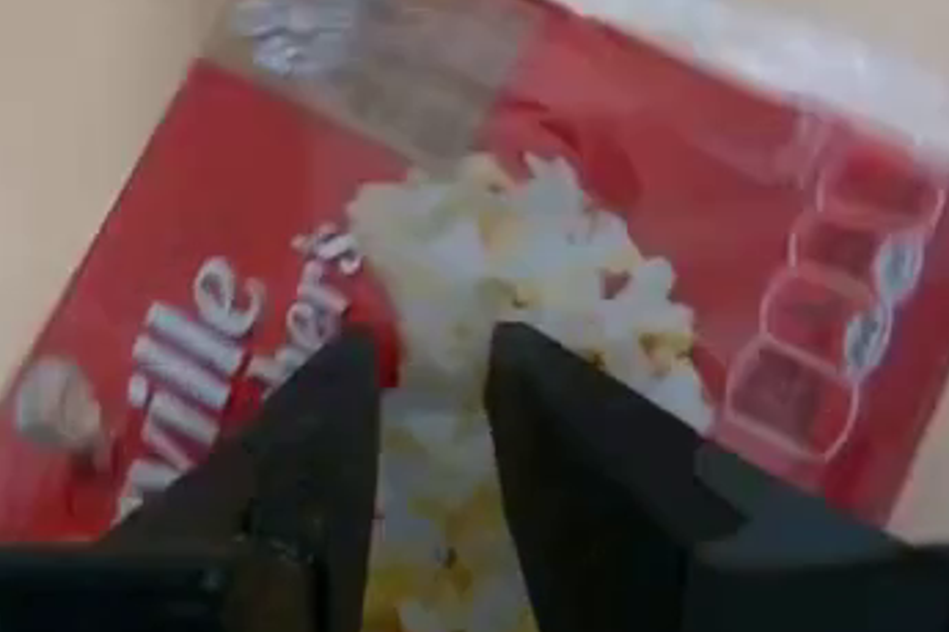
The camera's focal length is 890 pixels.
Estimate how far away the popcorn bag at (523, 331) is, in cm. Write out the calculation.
Physical size ≈ 10.5 cm
Endpoints: (130, 183), (902, 474)
Size in pixels = √((902 − 130)² + (474 − 183)²) = 825 px
Distance from the camera = focal length × physical size ÷ size in pixels = 890 × 10.5 ÷ 825 = 11.3 cm
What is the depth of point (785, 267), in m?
0.109
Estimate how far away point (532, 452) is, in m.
0.088
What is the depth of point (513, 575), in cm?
10.8
